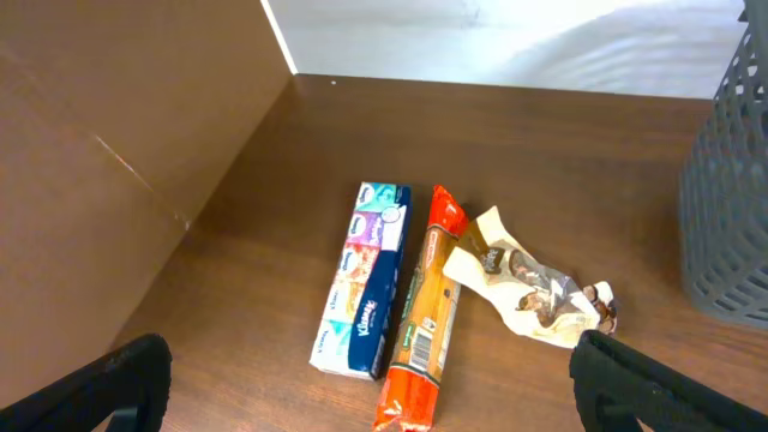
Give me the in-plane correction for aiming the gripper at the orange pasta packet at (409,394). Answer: Right: 2.6 cm / down: 27.3 cm
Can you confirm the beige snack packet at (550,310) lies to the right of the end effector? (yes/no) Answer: Yes
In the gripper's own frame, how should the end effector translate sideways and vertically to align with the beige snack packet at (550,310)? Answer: Right: 19.4 cm / down: 22.7 cm
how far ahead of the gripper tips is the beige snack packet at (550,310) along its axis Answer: ~29.0 cm
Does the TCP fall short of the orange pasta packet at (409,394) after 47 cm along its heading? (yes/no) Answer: No
